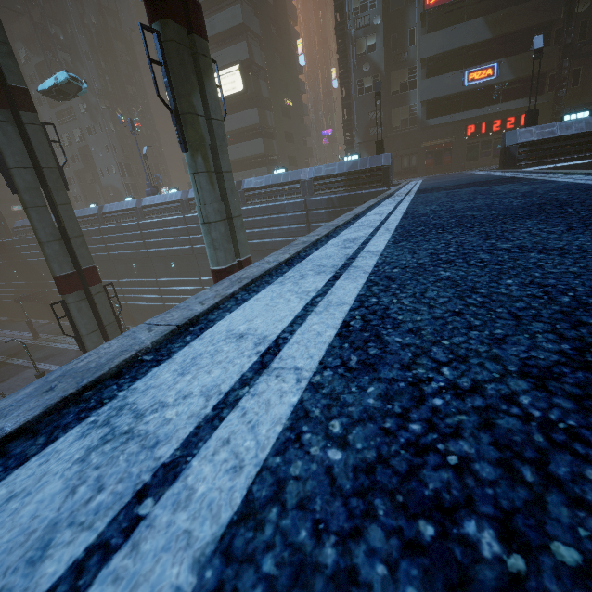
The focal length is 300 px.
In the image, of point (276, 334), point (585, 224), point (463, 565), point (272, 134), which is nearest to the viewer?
point (463, 565)

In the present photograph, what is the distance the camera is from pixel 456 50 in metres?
23.4

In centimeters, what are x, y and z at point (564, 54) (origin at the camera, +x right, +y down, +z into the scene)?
(1989, -1791, 2201)

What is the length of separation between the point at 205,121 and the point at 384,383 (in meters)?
12.3

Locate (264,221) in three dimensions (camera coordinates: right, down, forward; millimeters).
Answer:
(-2550, -6097, 24233)

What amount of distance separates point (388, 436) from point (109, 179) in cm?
5914

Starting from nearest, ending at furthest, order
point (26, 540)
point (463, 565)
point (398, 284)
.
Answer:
point (463, 565) → point (26, 540) → point (398, 284)

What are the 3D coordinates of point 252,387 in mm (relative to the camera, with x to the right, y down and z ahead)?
(-145, 307, 997)

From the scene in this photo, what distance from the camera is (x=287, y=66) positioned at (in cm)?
3928

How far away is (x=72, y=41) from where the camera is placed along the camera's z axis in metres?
41.2

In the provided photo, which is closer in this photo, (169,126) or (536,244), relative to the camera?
(536,244)

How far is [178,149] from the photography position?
257 feet

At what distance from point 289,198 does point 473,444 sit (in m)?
24.8

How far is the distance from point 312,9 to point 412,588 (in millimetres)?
79520

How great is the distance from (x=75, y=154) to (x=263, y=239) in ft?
148

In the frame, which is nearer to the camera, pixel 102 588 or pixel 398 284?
pixel 102 588

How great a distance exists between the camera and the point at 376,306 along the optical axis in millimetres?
1473

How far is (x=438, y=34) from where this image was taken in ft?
76.4

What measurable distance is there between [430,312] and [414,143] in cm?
3333

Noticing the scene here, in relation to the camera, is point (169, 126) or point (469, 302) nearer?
point (469, 302)

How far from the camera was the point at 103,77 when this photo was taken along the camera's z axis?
4442cm

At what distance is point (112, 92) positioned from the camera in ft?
155

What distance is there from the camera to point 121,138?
47016mm
